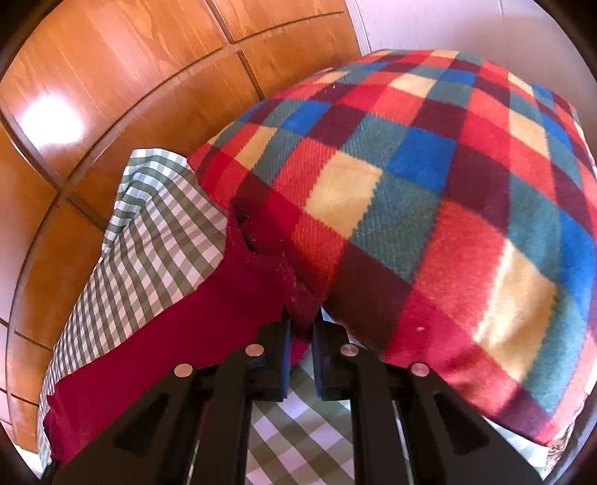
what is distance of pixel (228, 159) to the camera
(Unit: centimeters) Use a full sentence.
The range from the camera to pixel (228, 159) is 19.8 cm.
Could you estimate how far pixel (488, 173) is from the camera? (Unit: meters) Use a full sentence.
The z-distance from the camera to pixel (488, 173) is 0.084 m.
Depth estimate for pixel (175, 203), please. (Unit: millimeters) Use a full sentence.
From the lens, pixel (175, 203) is about 272 mm away.
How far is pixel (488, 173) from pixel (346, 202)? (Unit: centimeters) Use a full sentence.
In the real scene, pixel (488, 173) and pixel (346, 202) are separated by 8.3 cm, point to point.
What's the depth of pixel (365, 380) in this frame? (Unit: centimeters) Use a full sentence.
From where the picture was taken, pixel (365, 380) is about 6.1 cm away.
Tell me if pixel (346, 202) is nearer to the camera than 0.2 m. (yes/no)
yes
